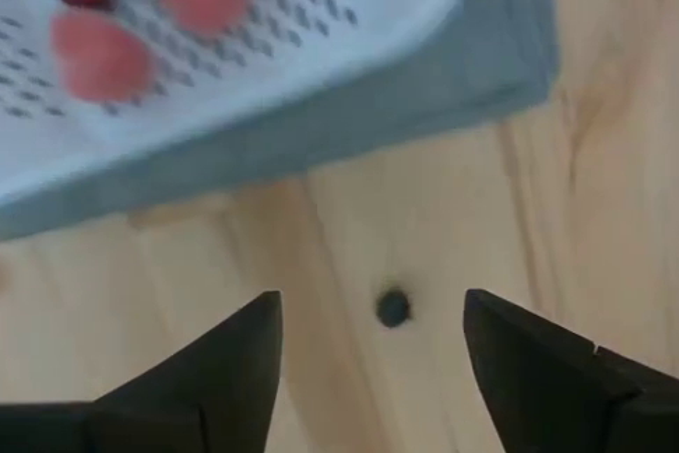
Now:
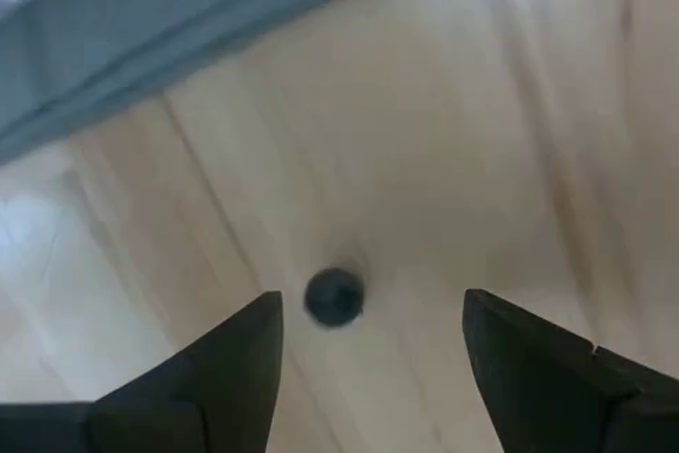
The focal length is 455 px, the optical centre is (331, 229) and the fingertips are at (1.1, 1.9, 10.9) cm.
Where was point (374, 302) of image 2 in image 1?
[419, 308]
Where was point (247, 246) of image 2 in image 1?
[339, 268]
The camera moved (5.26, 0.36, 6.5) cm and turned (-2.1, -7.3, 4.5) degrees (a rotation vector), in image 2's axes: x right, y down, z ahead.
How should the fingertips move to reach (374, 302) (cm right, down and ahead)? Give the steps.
Same point in image 1: (419, 308)
Lens distortion: small
With the camera's turn undone = (419, 308) rotated by (2.1, 7.3, -4.5) degrees = (486, 284)
Shift in x = 486 - 374 = 112 px
Pixels from centre = 486 - 331 = 155 px
Depth = (focal length * move right - pixels from centre * move ahead) / shift = (455 * 5.26 - 155 * 6.5) / 112 = (2393.3 - 1007.5) / 112 = 1385.8 / 112 = 12.4 cm
Right of the camera = (x - centre x) * depth / focal length = (374 - 331) * 12.4 / 455 = 1.2 cm
Down from the camera = (y - centre y) * depth / focal length = (302 - 229) * 12.4 / 455 = 2.0 cm
From the fingertips = (right, down, depth) - fingertips = (1.2, 2.0, 12.4) - (1.1, 1.9, 10.9) = (0.1, 0.1, 1.5) cm
Between the fingers? maybe
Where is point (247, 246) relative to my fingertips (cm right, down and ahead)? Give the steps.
Same point in image 1: (339, 268)
Lens distortion: small
With the camera's turn undone = (339, 268) rotated by (2.1, 7.3, -4.5) degrees = (400, 249)
Shift in x = 400 - 247 = 153 px
Pixels from centre = 400 - 331 = 69 px
Depth = (focal length * move right - pixels from centre * move ahead) / shift = (455 * 5.26 - 69 * 6.5) / 153 = (2393.3 - 448.5) / 153 = 1944.8 / 153 = 12.7 cm
Right of the camera = (x - centre x) * depth / focal length = (247 - 331) * 12.7 / 455 = -2.3 cm
Down from the camera = (y - centre y) * depth / focal length = (246 - 229) * 12.7 / 455 = 0.5 cm
From the fingertips = (right, down, depth) - fingertips = (-2.3, 0.5, 12.7) - (1.1, 1.9, 10.9) = (-3.4, -1.4, 1.8) cm
Between the fingers? no
